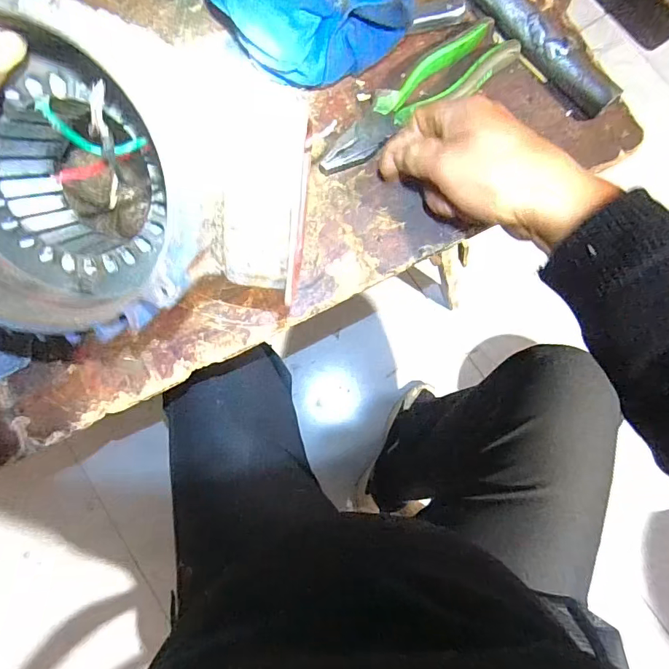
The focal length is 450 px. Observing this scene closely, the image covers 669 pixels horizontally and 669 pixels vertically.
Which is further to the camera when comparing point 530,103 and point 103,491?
point 103,491

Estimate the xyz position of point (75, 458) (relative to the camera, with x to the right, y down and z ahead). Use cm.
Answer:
(-52.6, 25.1, 91.6)

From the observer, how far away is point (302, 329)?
972 mm

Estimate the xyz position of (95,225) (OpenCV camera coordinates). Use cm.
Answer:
(-20.2, -9.2, 38.2)

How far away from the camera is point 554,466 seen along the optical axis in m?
0.477

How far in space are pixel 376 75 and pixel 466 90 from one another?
0.259 feet

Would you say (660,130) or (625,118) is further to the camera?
(660,130)

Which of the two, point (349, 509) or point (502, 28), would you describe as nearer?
point (502, 28)

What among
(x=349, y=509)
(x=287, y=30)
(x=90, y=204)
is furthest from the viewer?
(x=349, y=509)

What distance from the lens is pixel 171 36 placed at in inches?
15.94

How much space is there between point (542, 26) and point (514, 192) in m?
0.213

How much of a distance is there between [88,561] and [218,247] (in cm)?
94.5

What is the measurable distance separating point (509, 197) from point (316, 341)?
28.72 inches

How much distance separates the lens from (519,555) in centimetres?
46.7

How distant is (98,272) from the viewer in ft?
0.886

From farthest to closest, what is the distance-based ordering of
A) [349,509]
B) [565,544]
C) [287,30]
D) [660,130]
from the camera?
[660,130]
[349,509]
[565,544]
[287,30]

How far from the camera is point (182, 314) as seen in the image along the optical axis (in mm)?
370

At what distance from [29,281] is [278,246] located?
0.487ft

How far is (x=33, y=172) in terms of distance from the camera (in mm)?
274

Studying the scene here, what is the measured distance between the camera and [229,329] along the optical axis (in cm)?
36.8

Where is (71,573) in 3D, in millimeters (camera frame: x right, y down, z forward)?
(-527, 479, 905)

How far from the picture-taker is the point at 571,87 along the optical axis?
1.250 feet

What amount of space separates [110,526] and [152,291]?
0.902 meters
